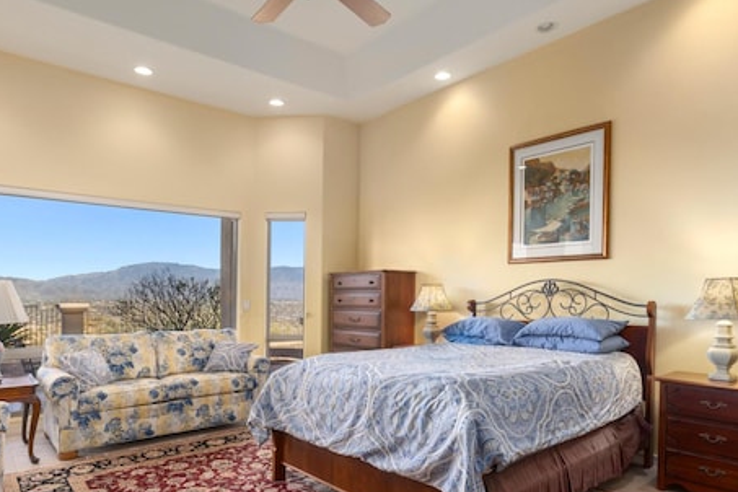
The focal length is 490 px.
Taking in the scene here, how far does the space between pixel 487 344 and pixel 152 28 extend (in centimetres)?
410

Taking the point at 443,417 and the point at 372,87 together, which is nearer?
the point at 443,417

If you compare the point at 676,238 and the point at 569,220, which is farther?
the point at 569,220

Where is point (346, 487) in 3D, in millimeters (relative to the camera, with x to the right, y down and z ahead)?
(-134, 1435, 2819)

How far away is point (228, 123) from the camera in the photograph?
6470 millimetres

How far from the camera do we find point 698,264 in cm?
355

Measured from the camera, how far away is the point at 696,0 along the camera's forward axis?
3728 millimetres

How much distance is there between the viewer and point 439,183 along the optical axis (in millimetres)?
5676

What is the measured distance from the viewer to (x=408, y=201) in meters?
6.05

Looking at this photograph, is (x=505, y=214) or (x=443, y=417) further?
(x=505, y=214)

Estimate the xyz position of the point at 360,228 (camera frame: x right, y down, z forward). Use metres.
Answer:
(-0.10, -0.22, 6.73)

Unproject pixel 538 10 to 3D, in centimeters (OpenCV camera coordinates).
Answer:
(138, -190, 412)

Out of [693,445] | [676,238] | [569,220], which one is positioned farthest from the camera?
[569,220]

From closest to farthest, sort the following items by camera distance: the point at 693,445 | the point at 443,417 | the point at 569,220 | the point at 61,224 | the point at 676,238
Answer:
1. the point at 443,417
2. the point at 693,445
3. the point at 676,238
4. the point at 569,220
5. the point at 61,224

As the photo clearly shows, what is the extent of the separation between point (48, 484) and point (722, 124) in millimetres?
5309

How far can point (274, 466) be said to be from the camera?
333 centimetres

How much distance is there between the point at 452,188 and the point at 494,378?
131 inches

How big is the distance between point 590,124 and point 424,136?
2.06m

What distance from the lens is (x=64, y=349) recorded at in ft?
14.3

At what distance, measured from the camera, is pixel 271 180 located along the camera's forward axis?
655 cm

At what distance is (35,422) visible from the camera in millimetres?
3796

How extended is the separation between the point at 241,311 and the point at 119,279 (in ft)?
4.81

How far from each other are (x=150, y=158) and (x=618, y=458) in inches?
219
